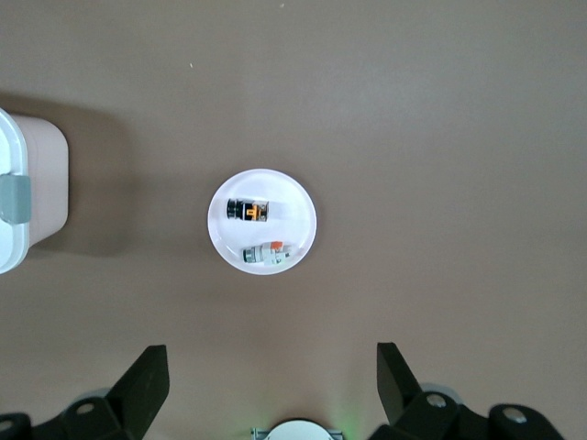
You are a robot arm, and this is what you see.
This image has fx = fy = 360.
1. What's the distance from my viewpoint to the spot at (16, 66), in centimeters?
56.2 cm
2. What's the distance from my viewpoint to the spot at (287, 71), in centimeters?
55.9 cm
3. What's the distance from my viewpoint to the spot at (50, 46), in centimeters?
55.4 cm
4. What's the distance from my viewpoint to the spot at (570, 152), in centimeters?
57.9 cm
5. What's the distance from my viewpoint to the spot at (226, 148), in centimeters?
58.8 cm
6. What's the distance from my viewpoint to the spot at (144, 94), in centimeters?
57.0 cm
